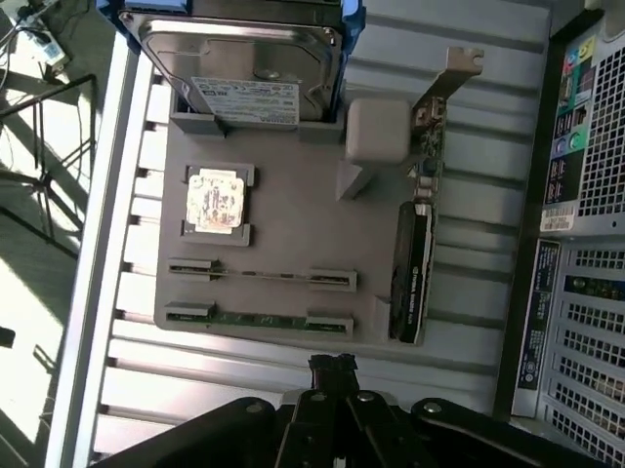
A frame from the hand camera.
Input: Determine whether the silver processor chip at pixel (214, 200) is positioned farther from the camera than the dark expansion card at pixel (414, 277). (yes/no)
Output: Yes
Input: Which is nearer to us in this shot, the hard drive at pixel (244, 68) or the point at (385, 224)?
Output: The hard drive at pixel (244, 68)
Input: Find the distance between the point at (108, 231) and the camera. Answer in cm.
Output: 32.1 cm
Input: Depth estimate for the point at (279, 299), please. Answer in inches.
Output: 12.3 in
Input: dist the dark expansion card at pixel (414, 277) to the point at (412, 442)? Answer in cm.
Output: 16.7 cm
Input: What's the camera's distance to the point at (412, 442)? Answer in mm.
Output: 82 mm
